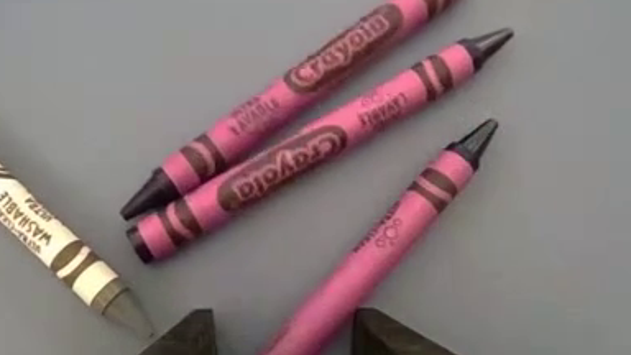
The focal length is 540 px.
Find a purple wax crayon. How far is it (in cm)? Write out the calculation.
Position in the image: (199, 212)
Endpoints: (134, 249), (510, 37)
Size in the image = √((510 - 134)² + (249 - 37)²) = 432 px
Actual size ≈ 9.0 cm
Depth = focal length × actual size / size in the image = 540 × 9.0 / 432 = 11.2 cm
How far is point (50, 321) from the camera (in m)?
0.11
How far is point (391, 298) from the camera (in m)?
0.11
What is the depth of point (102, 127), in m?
0.11
